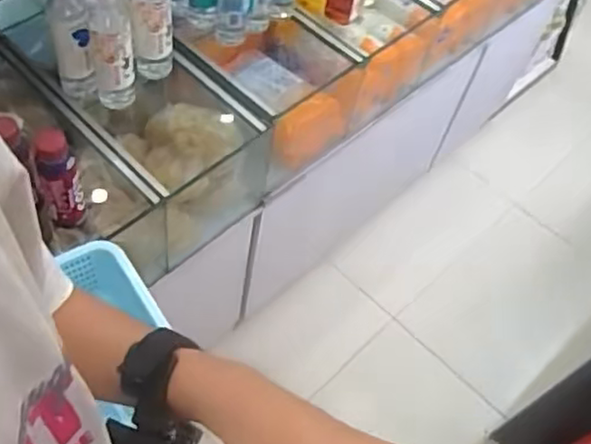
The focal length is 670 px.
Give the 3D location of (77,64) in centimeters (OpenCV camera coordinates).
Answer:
(-35.9, -25.9, 107.6)

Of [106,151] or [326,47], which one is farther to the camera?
[326,47]

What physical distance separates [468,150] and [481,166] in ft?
0.210

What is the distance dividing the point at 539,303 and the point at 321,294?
1.995 ft

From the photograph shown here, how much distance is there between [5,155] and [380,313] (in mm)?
1582

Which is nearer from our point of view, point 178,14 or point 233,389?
point 233,389

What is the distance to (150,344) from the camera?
0.395 meters

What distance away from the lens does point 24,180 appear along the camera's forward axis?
1.095 ft

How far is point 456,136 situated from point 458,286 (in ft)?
1.526

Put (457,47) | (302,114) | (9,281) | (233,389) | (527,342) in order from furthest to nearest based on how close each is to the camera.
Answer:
1. (527,342)
2. (457,47)
3. (302,114)
4. (233,389)
5. (9,281)

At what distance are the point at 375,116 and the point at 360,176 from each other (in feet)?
1.498

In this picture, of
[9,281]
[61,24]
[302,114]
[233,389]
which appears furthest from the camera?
[302,114]

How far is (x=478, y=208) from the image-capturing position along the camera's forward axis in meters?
2.050

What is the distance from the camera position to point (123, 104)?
3.723 feet

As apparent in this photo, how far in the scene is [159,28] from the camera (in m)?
1.091

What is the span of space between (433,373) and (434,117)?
0.705 m

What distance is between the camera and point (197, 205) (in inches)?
47.52

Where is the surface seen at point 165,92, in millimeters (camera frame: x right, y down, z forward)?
(-236, -234, 1199)

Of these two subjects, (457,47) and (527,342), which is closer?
(457,47)

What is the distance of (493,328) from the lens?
73.53 inches

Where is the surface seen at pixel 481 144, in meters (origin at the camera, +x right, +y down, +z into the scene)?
(0.581, -0.243, 2.185)

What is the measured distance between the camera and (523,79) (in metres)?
2.379

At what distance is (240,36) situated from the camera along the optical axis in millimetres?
1254
